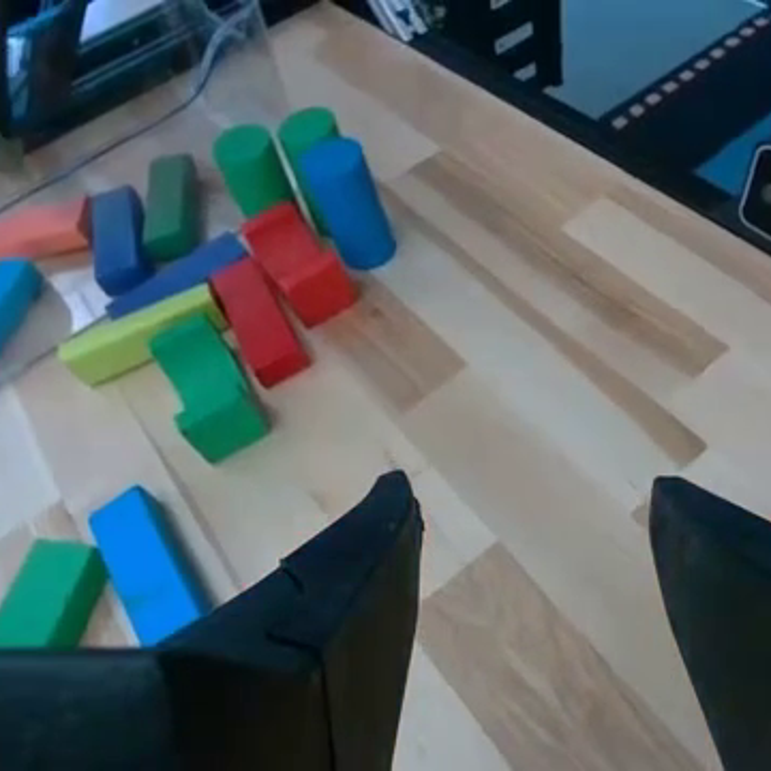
Input: Is pulling the green bar block at column 43, row 613 to the right in the photo a way to move it away from the blue cylinder at column 343, row 195?
Output: No
Input: Tearing strips off a print of this image starting at its bottom, which of the green bar block at column 43, row 613 or the blue cylinder at column 343, row 195 is torn away first?
Output: The green bar block
Input: If a cloth were dragged sideways across the view toward the left, which would be the final one it met, the blue cylinder at column 343, row 195 or the green bar block at column 43, row 613?
Output: The green bar block
